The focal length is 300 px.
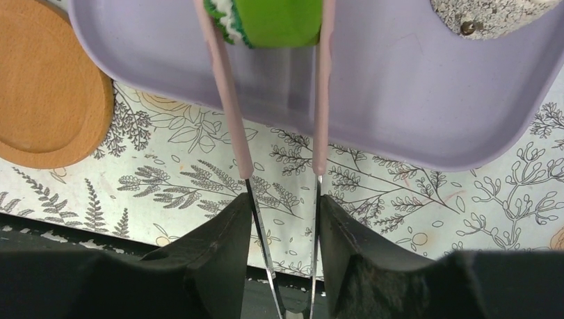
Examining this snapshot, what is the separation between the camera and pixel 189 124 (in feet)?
0.541

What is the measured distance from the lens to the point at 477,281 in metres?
0.032

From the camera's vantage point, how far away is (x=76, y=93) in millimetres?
156

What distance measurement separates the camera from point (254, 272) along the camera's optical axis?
19.3 cm

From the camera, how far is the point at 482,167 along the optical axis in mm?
163

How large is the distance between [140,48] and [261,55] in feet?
0.201

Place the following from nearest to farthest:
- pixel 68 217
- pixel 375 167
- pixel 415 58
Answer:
1. pixel 415 58
2. pixel 375 167
3. pixel 68 217

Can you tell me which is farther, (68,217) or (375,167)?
(68,217)

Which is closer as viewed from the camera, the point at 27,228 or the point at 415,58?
the point at 415,58

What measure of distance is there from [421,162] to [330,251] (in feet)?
0.276

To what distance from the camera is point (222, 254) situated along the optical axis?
79 mm

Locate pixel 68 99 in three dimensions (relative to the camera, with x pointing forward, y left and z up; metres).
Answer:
(0.158, 0.111, 0.031)

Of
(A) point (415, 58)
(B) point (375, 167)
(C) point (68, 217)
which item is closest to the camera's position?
(A) point (415, 58)

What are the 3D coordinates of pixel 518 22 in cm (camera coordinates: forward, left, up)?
(12.1, -9.7, 5.6)

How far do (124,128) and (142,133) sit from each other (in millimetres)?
10

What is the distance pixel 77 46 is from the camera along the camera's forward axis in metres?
0.148

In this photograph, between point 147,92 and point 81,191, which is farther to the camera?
point 81,191

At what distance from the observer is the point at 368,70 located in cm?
14.9

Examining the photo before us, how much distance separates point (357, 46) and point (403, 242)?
0.117 metres

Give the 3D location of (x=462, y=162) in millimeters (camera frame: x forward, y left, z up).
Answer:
(155, -94, -2)

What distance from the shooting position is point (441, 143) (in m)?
0.158

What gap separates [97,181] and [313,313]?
16.1 centimetres

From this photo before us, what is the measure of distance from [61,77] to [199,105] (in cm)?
7.4
